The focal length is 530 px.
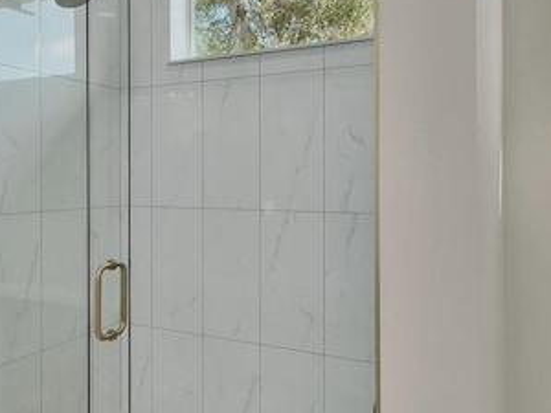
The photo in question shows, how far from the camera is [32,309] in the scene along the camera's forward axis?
166cm

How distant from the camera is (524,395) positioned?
2018 mm

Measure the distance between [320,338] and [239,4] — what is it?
5.11 feet

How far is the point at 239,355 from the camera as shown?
244 centimetres

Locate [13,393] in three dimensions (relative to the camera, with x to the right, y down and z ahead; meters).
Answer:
(-0.85, 0.60, 1.71)

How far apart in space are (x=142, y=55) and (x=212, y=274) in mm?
1110

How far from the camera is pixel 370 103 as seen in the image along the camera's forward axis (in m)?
2.13

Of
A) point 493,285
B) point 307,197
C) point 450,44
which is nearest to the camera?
point 450,44

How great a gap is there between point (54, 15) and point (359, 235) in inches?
54.0

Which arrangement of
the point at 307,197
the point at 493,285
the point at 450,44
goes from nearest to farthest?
the point at 450,44
the point at 493,285
the point at 307,197

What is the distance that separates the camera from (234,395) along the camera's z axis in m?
2.46

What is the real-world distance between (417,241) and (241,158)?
148 cm

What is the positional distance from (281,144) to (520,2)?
41.1 inches

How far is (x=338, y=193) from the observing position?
2211 mm

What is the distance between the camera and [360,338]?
220 cm

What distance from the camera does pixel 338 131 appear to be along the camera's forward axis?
2194 mm

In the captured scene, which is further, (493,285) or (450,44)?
(493,285)

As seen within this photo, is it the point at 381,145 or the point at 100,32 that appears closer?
the point at 381,145

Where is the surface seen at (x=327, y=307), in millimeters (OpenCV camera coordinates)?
(214, 419, 2255)

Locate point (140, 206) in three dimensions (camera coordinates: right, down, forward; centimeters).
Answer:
(-67, 0, 258)

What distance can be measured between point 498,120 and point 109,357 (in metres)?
1.40

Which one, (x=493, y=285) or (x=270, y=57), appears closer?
(x=493, y=285)

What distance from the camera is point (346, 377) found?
2.23 m
